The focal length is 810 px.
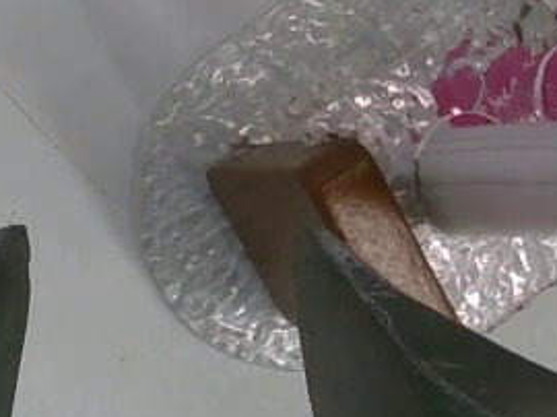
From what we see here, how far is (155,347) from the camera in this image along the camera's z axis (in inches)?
10.40

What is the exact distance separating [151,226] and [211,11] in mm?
74

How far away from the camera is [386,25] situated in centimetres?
28.9

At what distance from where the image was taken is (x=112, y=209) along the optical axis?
0.26 meters

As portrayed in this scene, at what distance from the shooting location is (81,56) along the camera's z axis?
248 millimetres

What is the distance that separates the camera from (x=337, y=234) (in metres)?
0.20

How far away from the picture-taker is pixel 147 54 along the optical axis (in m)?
0.26

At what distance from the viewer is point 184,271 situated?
265 mm

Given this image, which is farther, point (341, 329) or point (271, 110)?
point (271, 110)

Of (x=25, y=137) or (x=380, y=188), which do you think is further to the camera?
(x=25, y=137)

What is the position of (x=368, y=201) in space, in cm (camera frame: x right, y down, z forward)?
(2.1, -0.2, 19.9)

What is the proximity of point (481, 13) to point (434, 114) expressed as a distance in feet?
0.15

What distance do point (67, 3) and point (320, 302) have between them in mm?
161

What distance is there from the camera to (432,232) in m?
0.23

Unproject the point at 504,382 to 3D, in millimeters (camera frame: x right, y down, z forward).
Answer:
(21, 16, 82)
